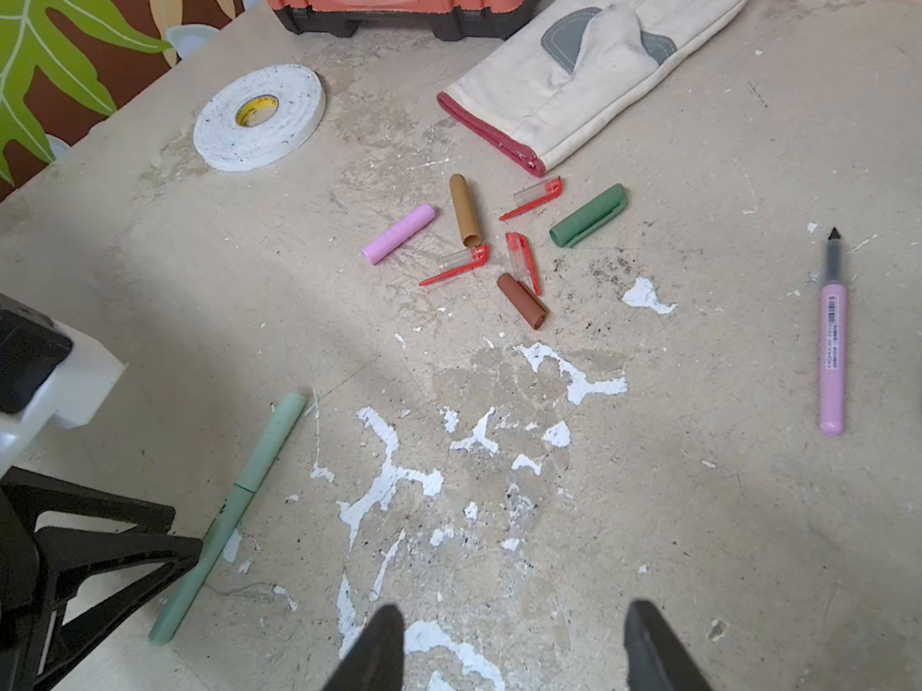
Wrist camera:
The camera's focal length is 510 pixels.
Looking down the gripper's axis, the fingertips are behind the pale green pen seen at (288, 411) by 8 in.
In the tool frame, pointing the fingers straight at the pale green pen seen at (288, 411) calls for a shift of 5 in left and 3 in down.
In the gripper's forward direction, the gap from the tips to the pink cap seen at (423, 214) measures 12 in.
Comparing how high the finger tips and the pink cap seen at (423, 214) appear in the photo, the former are lower.
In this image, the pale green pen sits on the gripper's left.
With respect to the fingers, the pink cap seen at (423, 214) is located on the left.
